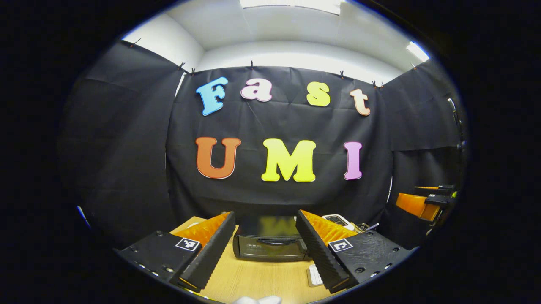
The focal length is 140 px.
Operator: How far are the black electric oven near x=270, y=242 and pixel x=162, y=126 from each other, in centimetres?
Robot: Approx. 101.7 cm
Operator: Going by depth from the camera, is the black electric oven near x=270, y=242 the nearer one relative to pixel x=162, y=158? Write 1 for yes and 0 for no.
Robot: 1
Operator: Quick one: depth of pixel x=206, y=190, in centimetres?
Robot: Approx. 80.8 cm
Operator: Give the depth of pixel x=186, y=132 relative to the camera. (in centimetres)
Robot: Approx. 83.0 cm
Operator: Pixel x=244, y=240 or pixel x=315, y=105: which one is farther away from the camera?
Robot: Pixel x=315, y=105
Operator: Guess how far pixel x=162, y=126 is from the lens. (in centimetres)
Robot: Approx. 71.8 cm
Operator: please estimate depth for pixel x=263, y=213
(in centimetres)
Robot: Approx. 77.9 cm
